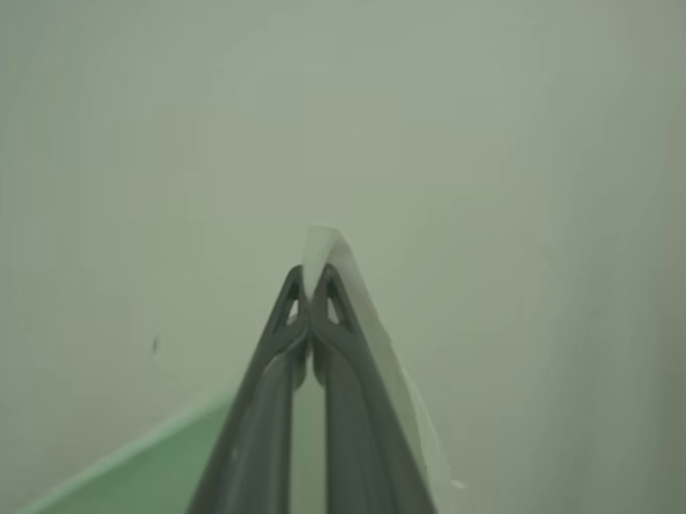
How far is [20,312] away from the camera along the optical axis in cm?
22.0

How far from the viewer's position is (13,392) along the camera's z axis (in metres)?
0.212

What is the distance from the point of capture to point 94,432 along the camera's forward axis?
0.776 feet

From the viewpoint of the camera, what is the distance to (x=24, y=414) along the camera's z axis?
21.4cm

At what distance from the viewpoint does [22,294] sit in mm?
223

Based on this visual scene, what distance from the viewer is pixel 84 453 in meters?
0.230

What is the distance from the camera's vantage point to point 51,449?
0.721 ft

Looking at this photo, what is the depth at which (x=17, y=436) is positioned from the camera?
21.0cm

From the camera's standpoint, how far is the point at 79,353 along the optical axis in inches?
9.50
